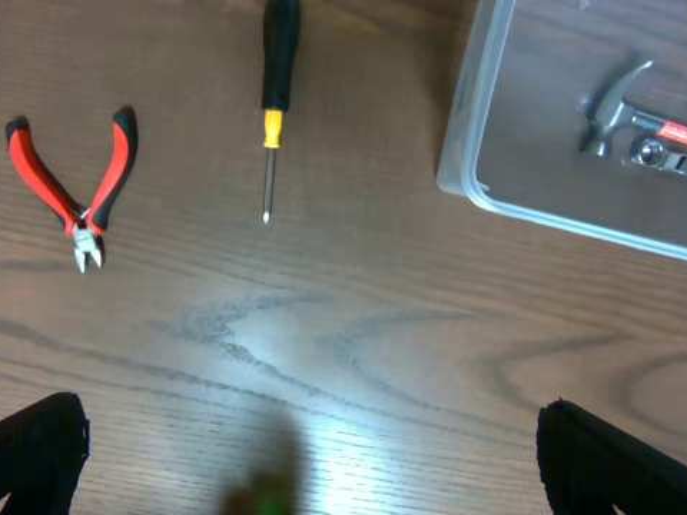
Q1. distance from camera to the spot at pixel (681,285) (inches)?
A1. 13.6

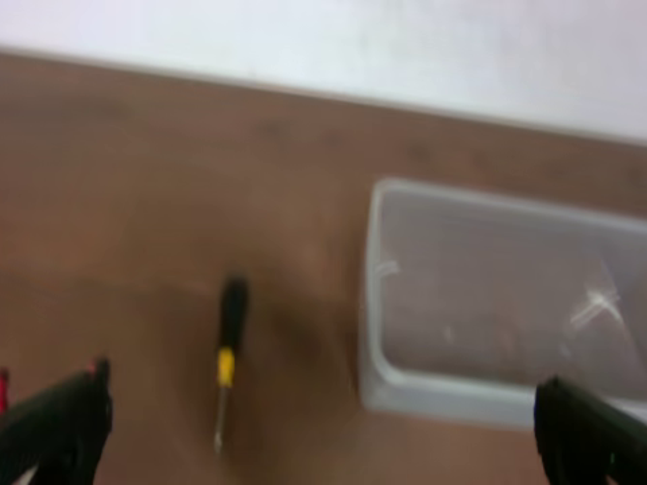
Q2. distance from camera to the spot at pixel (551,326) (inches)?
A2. 17.3

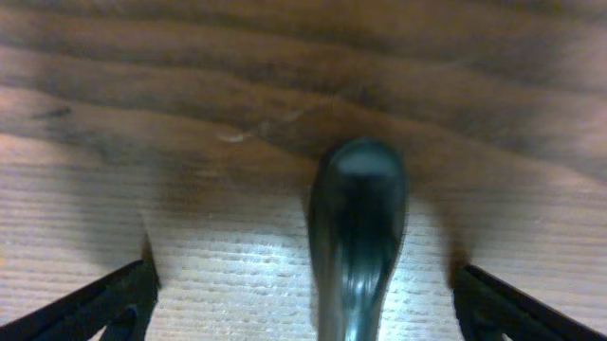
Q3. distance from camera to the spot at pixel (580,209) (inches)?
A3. 3.5

